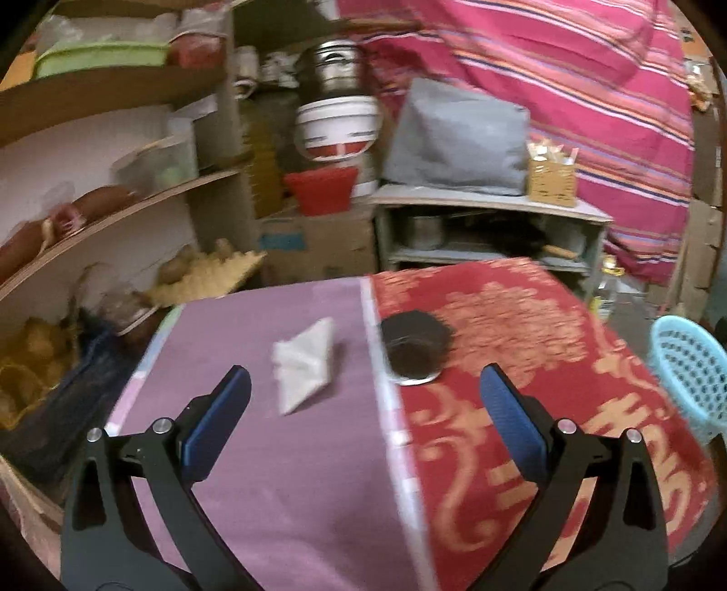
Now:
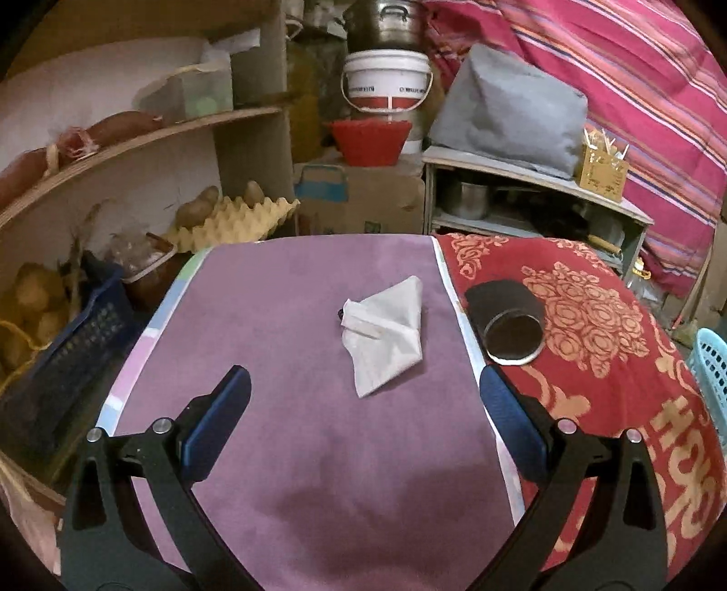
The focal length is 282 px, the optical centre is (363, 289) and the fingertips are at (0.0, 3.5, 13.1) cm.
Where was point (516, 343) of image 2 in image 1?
[413, 366]
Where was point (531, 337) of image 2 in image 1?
[423, 360]
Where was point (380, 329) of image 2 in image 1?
[298, 362]
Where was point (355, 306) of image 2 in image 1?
[282, 345]
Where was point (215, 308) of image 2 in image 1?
[188, 353]
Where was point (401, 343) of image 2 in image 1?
[310, 373]
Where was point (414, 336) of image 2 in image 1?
[322, 366]
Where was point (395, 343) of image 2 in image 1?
[307, 372]
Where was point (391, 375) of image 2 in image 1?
[303, 398]
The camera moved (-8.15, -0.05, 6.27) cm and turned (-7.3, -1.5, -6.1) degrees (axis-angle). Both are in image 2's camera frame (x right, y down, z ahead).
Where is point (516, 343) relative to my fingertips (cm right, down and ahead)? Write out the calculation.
In image 1: (413, 366)
Lens distortion: too large to triangulate
Estimated depth ~ 21.6 cm
Right of the camera ~ 13.4 cm
Down from the camera ~ 4.7 cm
Offset = (right, down, depth) - fingertips = (13.4, 4.7, 21.6) - (0.0, 3.5, 13.1) = (13.4, 1.2, 8.5) cm
Between the fingers? no
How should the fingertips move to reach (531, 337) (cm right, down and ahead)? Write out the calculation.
In image 1: (423, 360)
Lens distortion: too large to triangulate
Estimated depth ~ 20.7 cm
Right of the camera ~ 14.4 cm
Down from the camera ~ 4.1 cm
Offset = (right, down, depth) - fingertips = (14.4, 4.1, 20.7) - (0.0, 3.5, 13.1) = (14.4, 0.6, 7.6) cm
Between the fingers? no
